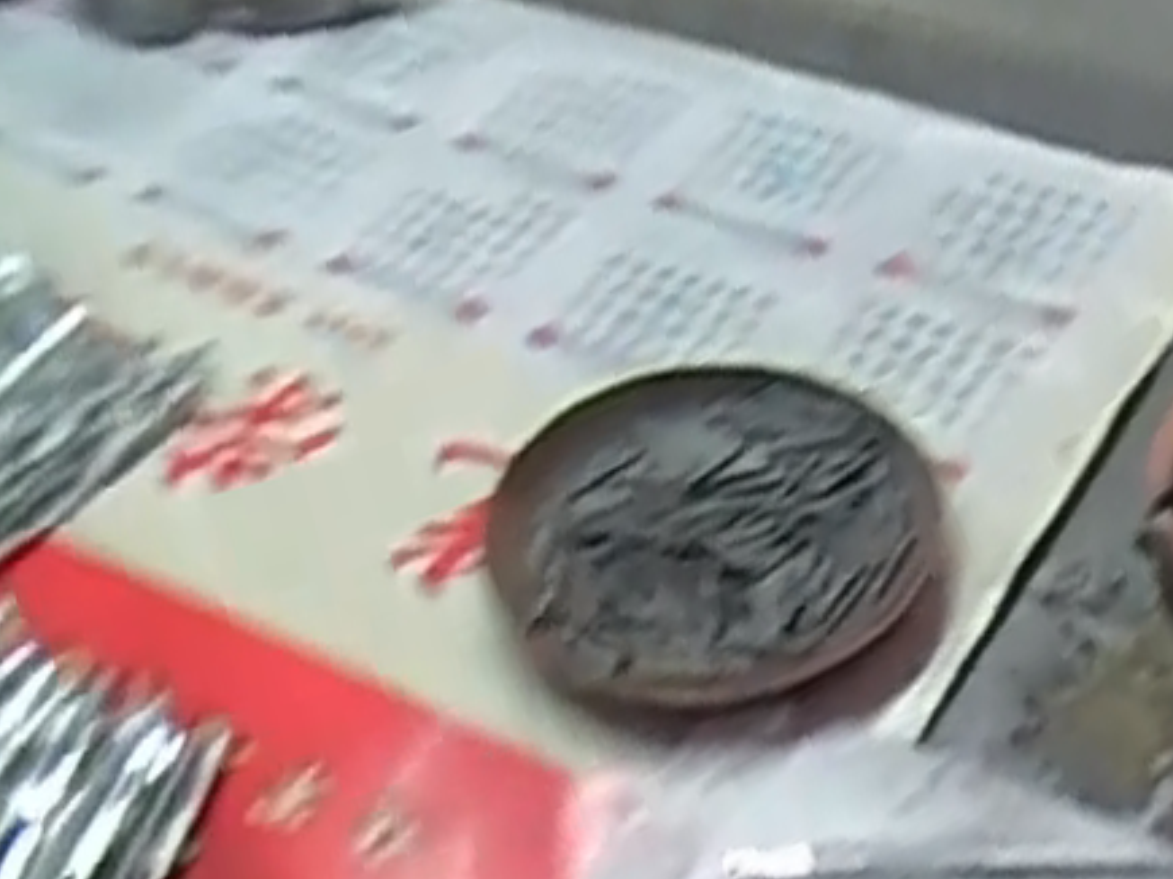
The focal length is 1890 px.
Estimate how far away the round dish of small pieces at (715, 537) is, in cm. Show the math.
Opposite edges: (484, 537), (943, 537)
Physical span ≈ 12.1 cm
Span in pixels = 943 - 484 = 459 px
Depth = focal length * physical span / span in pixels = 1890 * 12.1 / 459 = 49.8 cm
